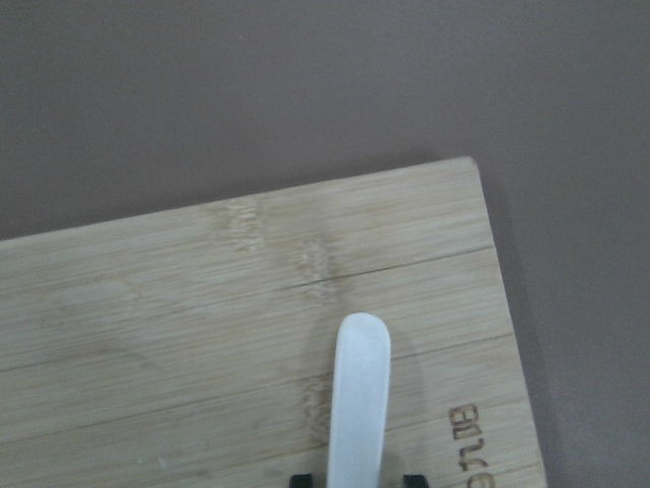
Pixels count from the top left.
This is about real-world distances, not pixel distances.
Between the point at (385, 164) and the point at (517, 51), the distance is 7.1 centimetres.
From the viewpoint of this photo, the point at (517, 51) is 18.8 centimetres away.
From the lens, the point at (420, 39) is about 18.5 centimetres away.
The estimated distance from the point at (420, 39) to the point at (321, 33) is 3.9 centimetres.
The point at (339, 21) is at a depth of 18.3 centimetres.
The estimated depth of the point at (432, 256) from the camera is 16.1 centimetres.
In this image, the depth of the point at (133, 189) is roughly 17.1 centimetres.
